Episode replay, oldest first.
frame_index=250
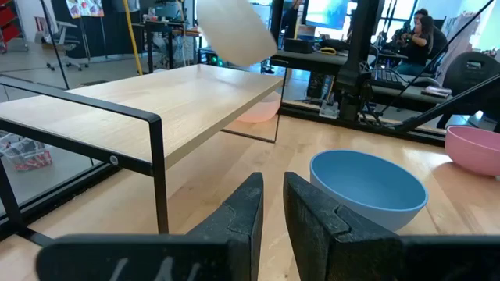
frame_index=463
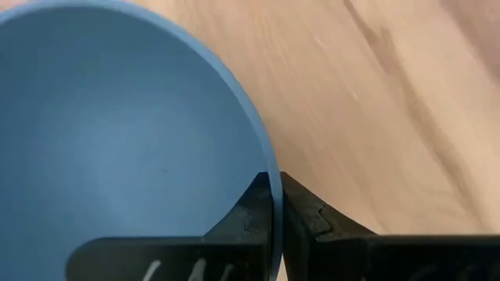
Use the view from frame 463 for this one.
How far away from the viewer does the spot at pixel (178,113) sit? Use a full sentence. The range from the camera to the spot at pixel (178,113) is 4.9 in.
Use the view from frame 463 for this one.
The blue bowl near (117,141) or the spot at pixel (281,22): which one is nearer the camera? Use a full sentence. Depth-wise, of the blue bowl near (117,141) and the spot at pixel (281,22), the nearer is the blue bowl near (117,141).
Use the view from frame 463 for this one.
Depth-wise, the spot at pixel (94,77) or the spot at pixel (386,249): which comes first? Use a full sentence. Weighing the spot at pixel (94,77) against the spot at pixel (386,249) for camera distance, the nearer is the spot at pixel (386,249).
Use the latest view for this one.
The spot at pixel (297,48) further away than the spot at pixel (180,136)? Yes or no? yes
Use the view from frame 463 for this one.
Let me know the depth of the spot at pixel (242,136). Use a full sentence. The spot at pixel (242,136) sits 4.4 in from the camera.
